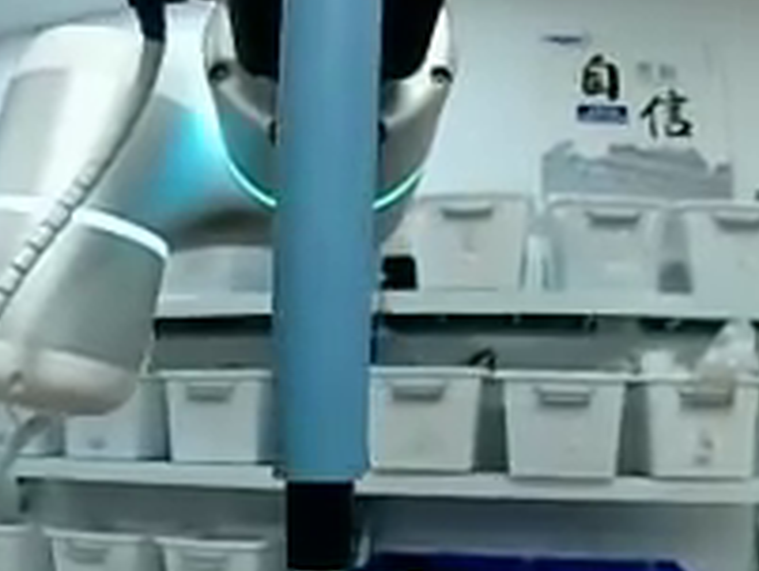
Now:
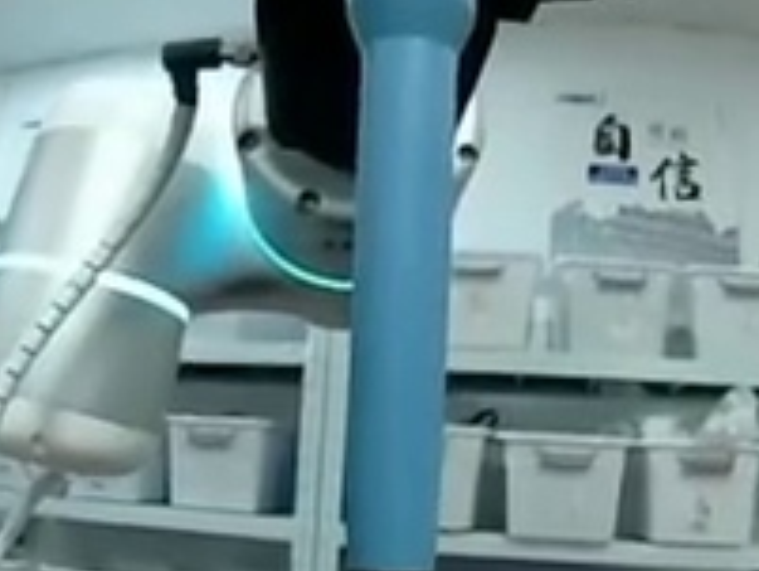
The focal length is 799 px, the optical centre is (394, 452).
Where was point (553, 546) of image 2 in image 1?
[555, 484]
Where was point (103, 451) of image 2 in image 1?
[83, 388]
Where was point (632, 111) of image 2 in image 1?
[619, 50]
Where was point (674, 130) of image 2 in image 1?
[662, 68]
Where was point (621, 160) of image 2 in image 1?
[610, 99]
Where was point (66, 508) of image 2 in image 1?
[67, 469]
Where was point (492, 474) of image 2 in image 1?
[491, 414]
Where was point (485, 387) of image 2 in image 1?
[481, 327]
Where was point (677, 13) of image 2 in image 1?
out of view
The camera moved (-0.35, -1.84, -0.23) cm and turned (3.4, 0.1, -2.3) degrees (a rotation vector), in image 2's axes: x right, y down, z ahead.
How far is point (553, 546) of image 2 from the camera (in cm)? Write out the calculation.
Same point in image 1: (555, 484)
Lens distortion: small
With the camera's turn undone = (555, 484) rotated by (-3.4, -0.1, 2.3) degrees = (552, 538)
Parallax in y = 538 - 546 = -8 px, too small to triangulate
Depth: about 173.0 cm
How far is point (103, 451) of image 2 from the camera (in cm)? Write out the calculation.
Same point in image 1: (83, 388)
Lens distortion: too large to triangulate
Depth: about 32.2 cm
